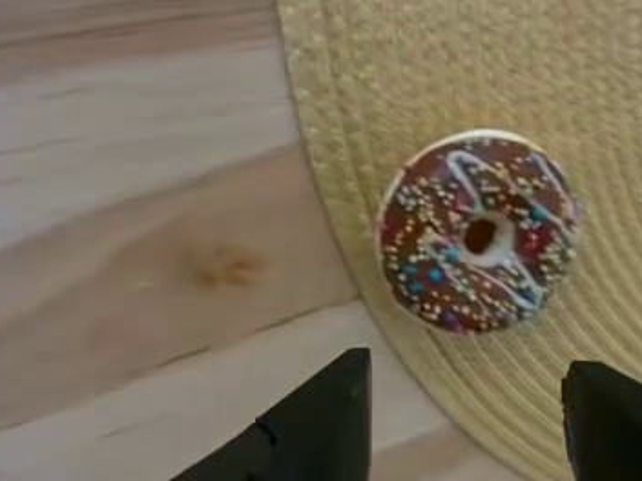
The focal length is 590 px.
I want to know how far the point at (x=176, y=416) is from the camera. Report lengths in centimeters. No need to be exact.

The depth is 15 centimeters.

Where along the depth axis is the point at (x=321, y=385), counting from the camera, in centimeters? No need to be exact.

Close to 9 centimeters.

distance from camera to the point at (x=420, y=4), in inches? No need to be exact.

Roughly 5 inches from the viewpoint.

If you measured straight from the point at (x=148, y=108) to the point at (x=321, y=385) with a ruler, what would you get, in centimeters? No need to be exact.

About 7 centimeters apart.

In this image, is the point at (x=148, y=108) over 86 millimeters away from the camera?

Yes

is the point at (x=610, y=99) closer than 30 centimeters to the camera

Yes

